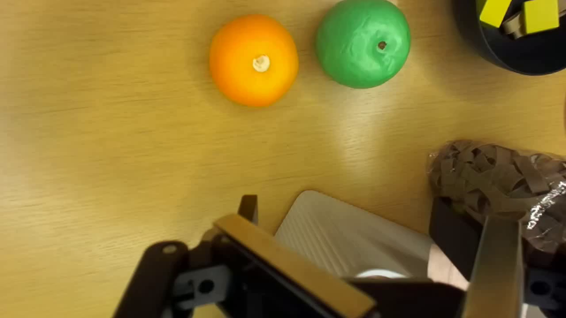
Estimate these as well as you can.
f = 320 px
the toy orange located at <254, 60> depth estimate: 26.1 cm
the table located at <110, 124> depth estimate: 31.2 cm
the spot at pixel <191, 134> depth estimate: 33.1 cm
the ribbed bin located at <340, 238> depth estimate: 28.8 cm
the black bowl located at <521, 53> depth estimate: 35.6 cm
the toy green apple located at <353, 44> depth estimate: 26.0 cm
